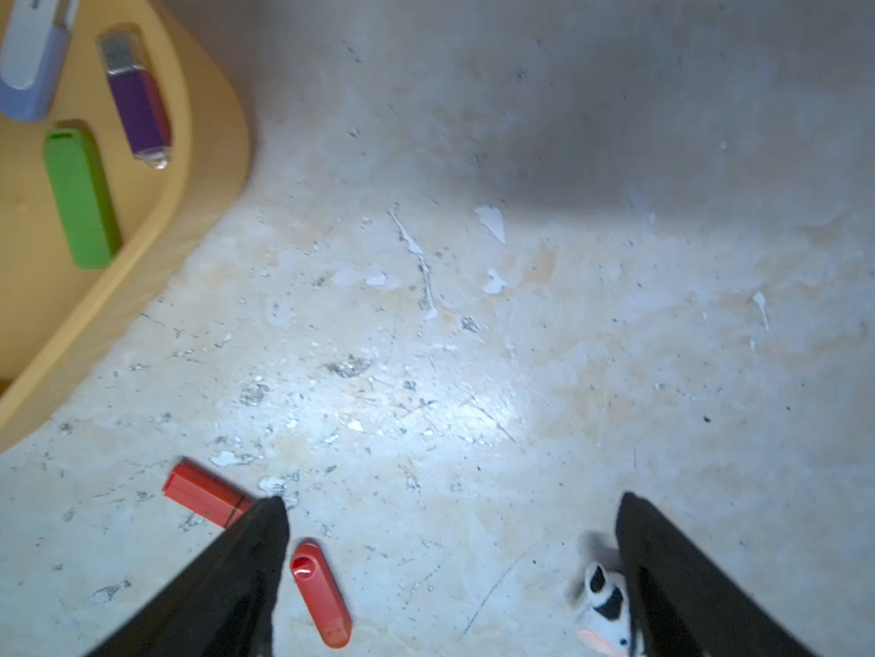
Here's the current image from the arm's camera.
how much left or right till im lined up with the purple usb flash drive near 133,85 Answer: Left by 13.9 cm
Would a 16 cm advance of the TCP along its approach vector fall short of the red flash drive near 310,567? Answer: Nope
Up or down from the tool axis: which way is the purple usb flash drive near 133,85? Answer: Up
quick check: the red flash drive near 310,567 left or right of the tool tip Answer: Left
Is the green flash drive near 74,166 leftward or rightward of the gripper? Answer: Left
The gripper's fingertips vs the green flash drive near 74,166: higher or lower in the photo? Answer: Lower
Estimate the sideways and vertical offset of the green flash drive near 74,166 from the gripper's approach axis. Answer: Left by 17.0 cm, up by 5.7 cm
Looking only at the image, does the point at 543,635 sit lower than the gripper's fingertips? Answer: Yep
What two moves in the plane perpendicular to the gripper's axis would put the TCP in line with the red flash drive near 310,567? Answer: Left by 7.7 cm, down by 14.2 cm
